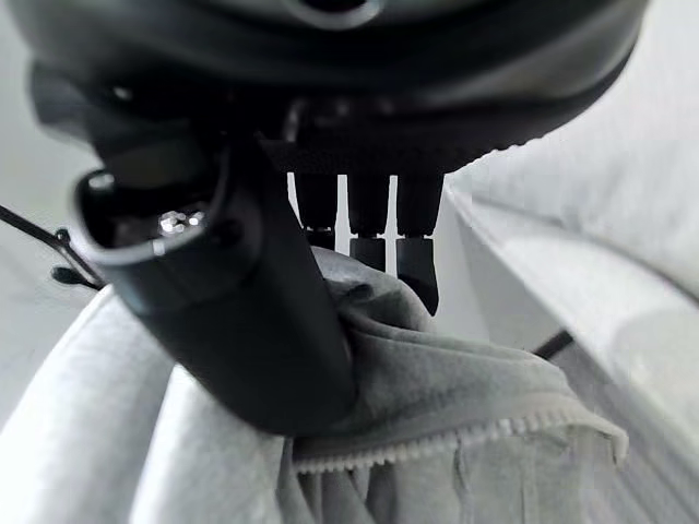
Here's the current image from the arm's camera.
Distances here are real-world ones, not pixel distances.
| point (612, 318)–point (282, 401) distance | 28.3 cm |
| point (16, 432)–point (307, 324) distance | 6.1 cm |
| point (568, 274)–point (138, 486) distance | 32.2 cm |
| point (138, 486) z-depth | 6.3 cm |
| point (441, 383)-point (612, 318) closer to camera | Point (441, 383) |
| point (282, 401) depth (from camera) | 6.9 cm |
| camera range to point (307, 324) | 6.4 cm |
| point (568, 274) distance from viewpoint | 28.5 cm |
